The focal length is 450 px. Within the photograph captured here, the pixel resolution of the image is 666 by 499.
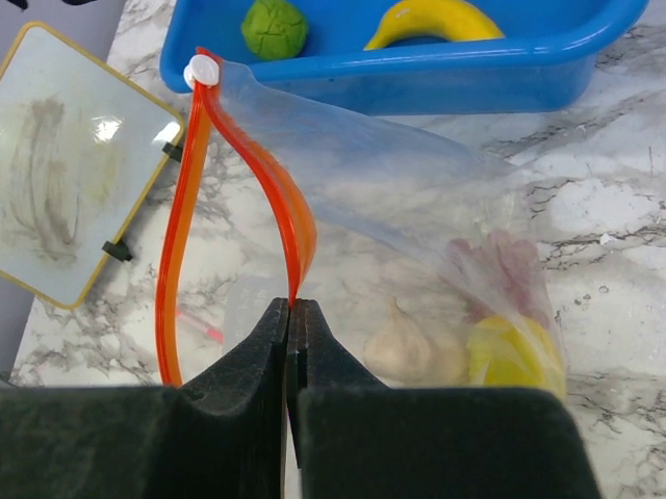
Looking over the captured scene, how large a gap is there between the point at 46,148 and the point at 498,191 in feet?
1.684

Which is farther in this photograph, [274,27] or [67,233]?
[67,233]

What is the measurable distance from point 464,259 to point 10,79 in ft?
1.779

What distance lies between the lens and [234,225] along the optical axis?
1.666 ft

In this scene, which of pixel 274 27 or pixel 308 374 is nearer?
pixel 308 374

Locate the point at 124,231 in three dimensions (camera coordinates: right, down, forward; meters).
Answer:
(-0.267, -0.023, 0.564)

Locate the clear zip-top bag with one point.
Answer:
(412, 209)

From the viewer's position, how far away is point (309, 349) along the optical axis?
0.320 ft

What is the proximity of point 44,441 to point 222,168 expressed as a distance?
532mm

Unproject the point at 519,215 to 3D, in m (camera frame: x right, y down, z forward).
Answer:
(0.148, -0.027, 0.364)

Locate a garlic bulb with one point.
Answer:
[402, 338]

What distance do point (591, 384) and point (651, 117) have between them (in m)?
0.199

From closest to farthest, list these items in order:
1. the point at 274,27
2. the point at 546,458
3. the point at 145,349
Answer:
the point at 546,458, the point at 274,27, the point at 145,349

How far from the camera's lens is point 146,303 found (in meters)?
0.548

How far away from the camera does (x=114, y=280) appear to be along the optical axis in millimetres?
587

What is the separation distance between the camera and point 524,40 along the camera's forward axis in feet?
0.868

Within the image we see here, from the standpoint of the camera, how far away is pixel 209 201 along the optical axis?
53.5 cm

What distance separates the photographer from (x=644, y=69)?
1.139 feet

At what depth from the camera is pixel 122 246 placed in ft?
1.860

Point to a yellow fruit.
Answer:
[511, 352]
